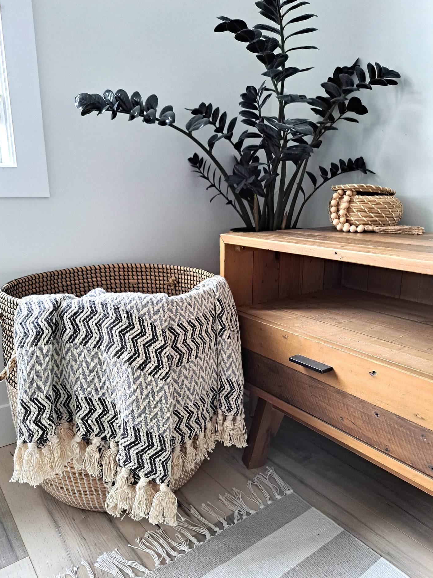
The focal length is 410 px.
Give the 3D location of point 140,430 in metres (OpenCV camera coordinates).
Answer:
(-0.14, 0.25, 0.74)

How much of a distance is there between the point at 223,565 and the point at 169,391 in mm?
370

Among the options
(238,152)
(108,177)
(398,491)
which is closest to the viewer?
(398,491)

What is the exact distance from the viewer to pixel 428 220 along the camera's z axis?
121 cm

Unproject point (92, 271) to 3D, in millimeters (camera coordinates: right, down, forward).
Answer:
(-353, -51, 1170)

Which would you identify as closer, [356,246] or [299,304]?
[356,246]

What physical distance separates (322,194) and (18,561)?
4.46ft

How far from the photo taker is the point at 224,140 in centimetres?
141

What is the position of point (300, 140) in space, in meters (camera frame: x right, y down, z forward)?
(0.23, -0.40, 1.12)

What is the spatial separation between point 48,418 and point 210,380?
1.05 ft

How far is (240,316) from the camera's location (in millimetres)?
1032

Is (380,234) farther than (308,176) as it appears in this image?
No

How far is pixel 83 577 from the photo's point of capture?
0.78 m

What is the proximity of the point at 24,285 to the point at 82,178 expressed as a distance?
353mm

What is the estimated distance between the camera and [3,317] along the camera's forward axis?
86 cm

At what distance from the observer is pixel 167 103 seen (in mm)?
1267

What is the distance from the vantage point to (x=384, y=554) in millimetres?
826

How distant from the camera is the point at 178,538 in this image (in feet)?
2.85

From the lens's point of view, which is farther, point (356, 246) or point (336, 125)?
point (336, 125)

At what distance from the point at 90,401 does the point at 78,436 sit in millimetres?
78

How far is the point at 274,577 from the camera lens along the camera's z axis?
2.57 feet

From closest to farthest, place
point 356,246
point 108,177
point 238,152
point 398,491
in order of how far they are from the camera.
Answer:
point 356,246 → point 398,491 → point 108,177 → point 238,152

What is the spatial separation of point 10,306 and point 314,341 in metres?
0.61
